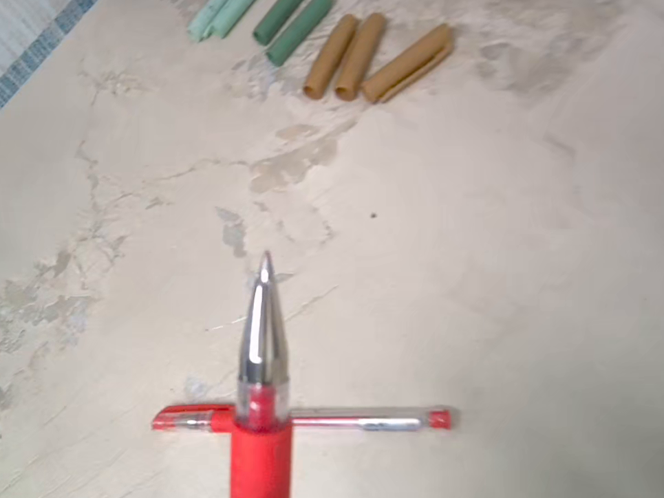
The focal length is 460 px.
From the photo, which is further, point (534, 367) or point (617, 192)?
point (617, 192)

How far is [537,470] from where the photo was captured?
194 mm

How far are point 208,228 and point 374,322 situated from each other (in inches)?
4.83

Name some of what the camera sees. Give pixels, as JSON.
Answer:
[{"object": "uncapped red pen", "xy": [260, 448]}]

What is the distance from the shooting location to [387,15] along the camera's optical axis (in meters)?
0.326

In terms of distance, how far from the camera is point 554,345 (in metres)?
0.213

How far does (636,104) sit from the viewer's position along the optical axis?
253 millimetres

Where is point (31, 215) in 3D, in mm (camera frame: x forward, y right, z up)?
(345, -243, 26)

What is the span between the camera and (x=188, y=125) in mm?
337

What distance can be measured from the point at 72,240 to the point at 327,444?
234 millimetres

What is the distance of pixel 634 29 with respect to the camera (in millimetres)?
271

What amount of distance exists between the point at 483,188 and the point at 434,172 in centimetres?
2.6

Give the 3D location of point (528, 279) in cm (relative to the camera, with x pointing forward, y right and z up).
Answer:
(22.8, 8.6, -1.4)

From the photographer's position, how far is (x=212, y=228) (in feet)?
0.950

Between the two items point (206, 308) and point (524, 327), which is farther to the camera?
point (206, 308)

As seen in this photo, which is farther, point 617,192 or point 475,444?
point 617,192

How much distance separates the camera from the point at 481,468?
0.199 metres

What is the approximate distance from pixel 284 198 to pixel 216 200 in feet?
0.158
